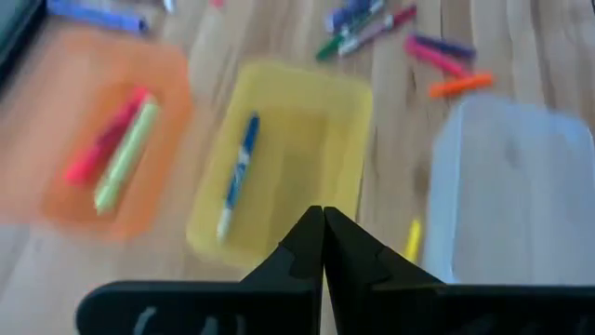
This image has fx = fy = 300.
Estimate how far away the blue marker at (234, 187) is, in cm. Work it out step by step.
True span ~ 13.9 cm
Edge pixels: (218, 240), (257, 113)
Span in pixels = sqrt((257 - 218)**2 + (240 - 113)**2) = 133 px
Depth = focal length * true span / span in pixels = 300 * 13.9 / 133 = 31.4 cm
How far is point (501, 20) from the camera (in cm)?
41.2
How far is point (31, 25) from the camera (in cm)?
35.6
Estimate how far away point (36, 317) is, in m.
0.256
